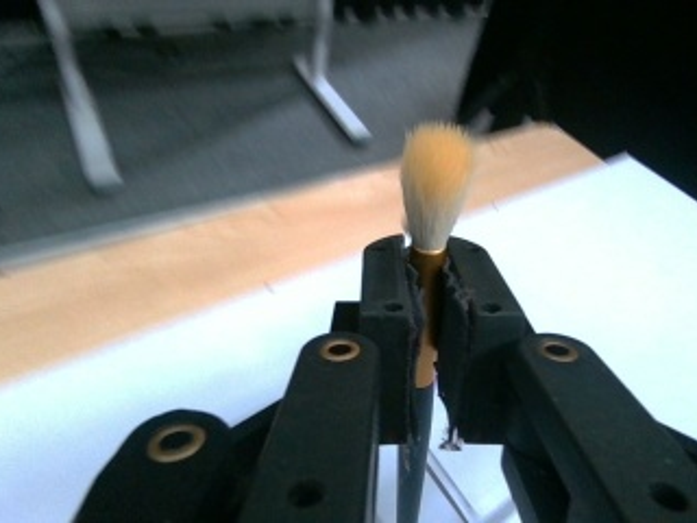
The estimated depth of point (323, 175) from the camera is 1.416 m.
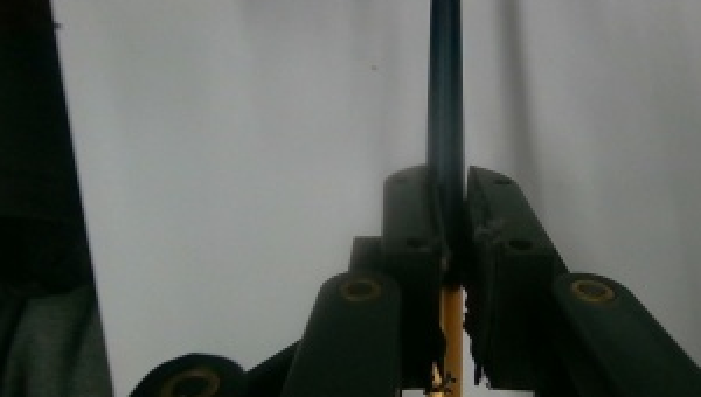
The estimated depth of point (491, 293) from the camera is 0.074 m.
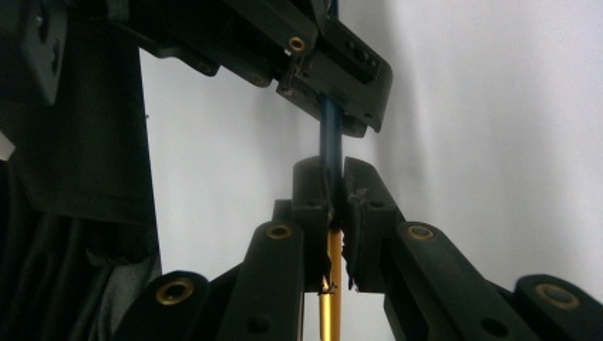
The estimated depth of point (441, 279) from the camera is 0.057 m.
